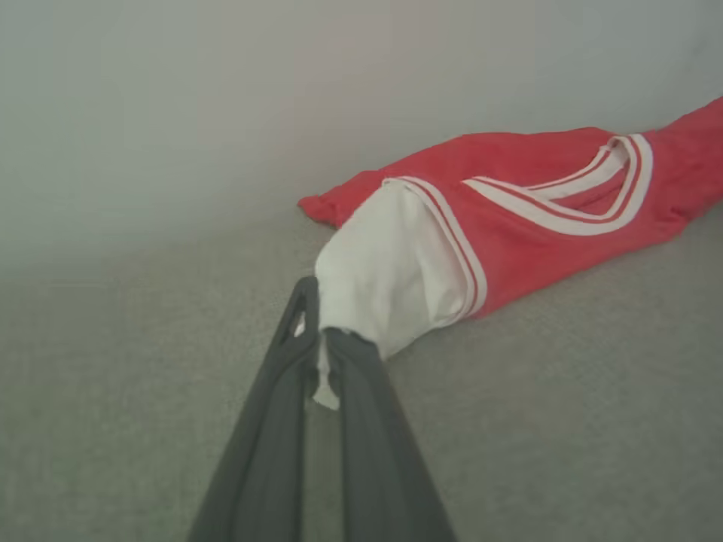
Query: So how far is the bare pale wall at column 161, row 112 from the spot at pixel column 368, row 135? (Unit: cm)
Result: 23.7
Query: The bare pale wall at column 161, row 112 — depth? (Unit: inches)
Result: 14.2
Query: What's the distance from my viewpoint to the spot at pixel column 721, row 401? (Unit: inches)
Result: 6.6
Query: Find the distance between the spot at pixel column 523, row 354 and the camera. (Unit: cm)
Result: 18.3
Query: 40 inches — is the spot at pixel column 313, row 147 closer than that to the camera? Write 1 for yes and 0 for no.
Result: 1
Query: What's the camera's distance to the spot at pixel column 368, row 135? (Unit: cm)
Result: 45.9
